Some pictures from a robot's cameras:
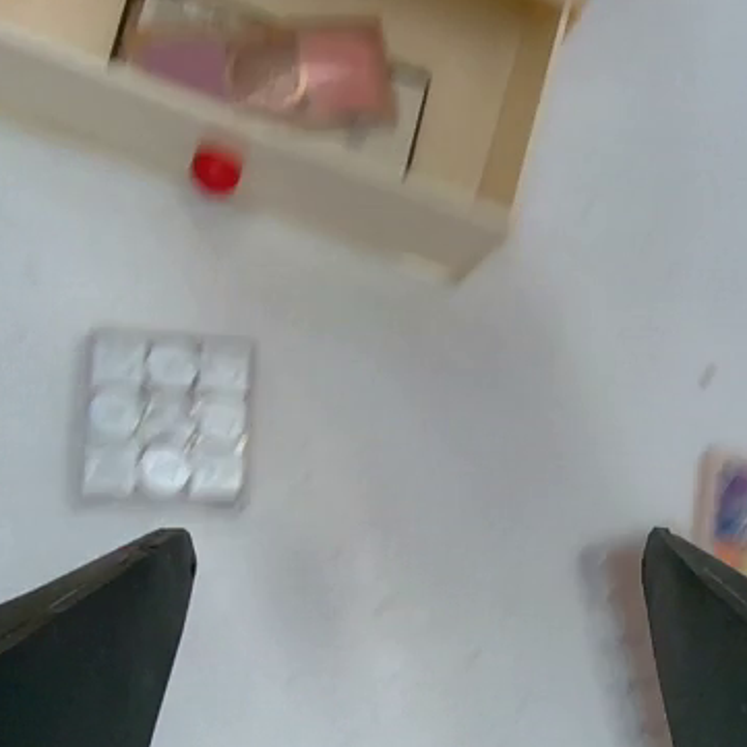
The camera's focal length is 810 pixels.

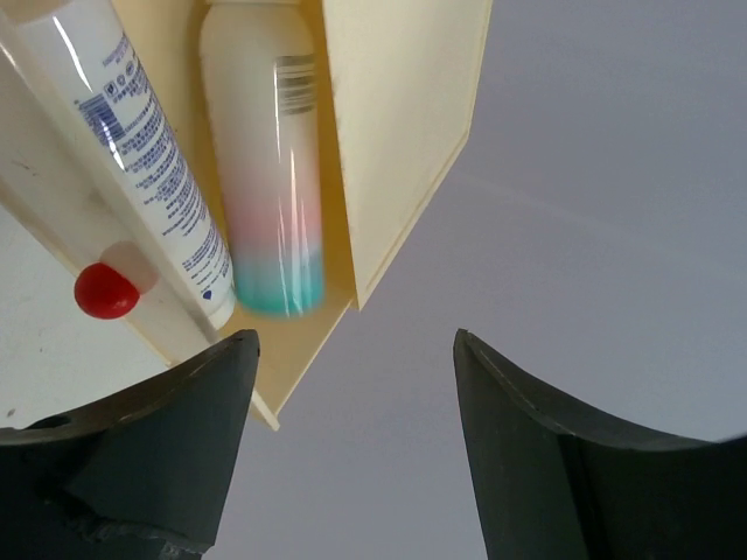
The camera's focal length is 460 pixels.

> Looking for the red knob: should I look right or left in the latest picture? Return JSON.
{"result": "left"}
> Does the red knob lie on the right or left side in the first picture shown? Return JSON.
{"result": "left"}
